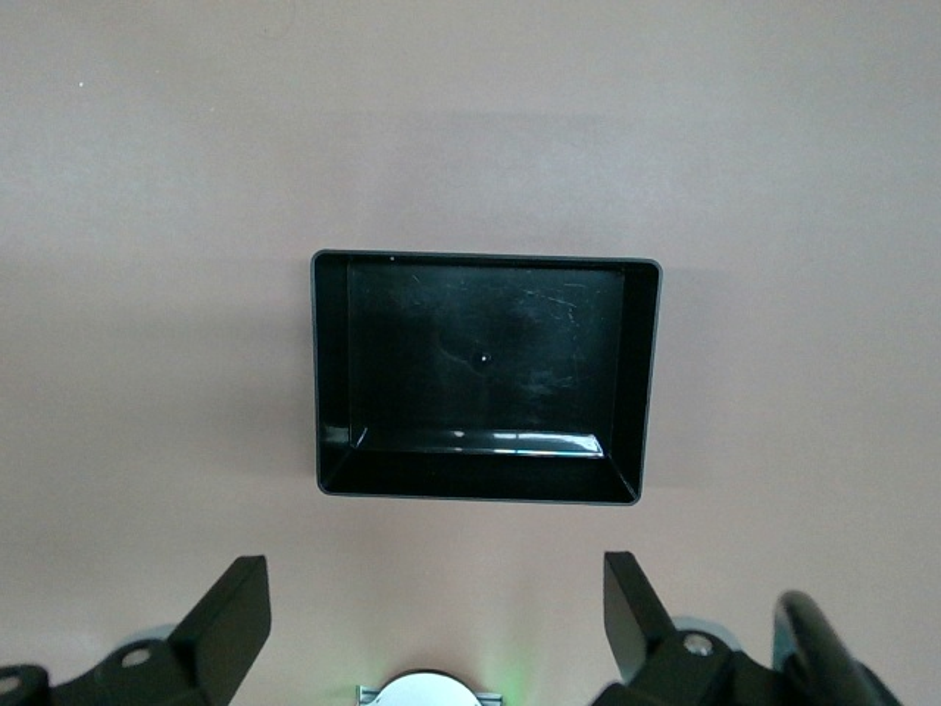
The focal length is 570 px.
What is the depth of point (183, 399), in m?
0.657
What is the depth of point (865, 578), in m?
0.674
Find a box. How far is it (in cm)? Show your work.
Pixel: (334, 368)
Edges: (314, 372), (649, 383)
Size in the image = sqrt((649 - 314)**2 + (383 - 372)**2) = 335 px
Actual size ~ 33.6 cm
Distance from the camera = focal length * actual size / size in the image = 570 * 33.6 / 335 = 57.2 cm
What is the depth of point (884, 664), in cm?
69.6
